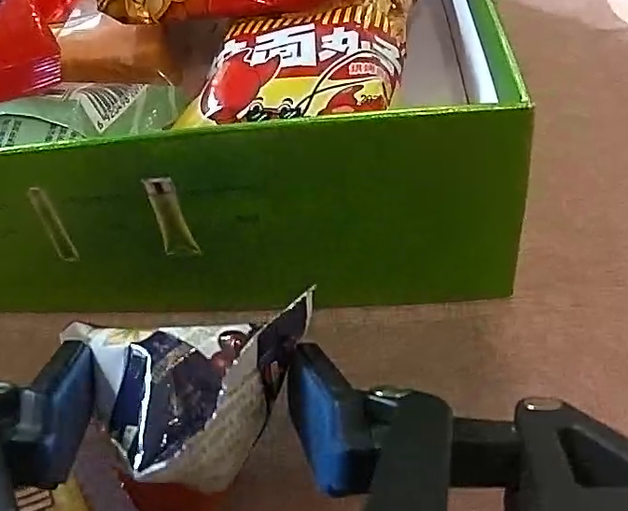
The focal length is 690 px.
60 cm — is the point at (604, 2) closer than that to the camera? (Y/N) Y
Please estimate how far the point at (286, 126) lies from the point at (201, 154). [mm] It's about 22 mm.
